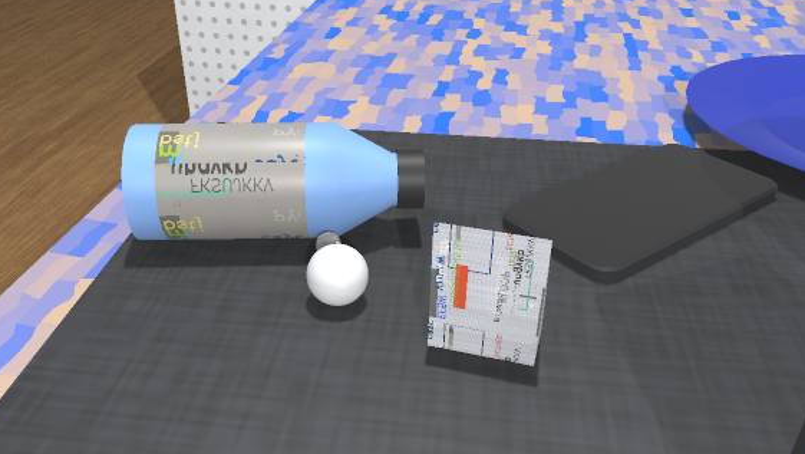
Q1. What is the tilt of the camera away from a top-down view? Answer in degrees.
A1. 60

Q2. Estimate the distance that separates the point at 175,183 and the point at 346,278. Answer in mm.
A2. 94

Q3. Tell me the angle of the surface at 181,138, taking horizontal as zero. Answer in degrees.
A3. 16

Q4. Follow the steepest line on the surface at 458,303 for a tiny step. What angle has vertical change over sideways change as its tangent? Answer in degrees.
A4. 90

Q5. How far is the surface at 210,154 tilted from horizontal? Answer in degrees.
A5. 36

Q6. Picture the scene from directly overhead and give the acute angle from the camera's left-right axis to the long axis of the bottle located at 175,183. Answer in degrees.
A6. 3

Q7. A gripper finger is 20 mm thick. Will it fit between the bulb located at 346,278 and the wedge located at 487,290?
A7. Yes.

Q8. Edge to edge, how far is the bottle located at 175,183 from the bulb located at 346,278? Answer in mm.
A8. 8

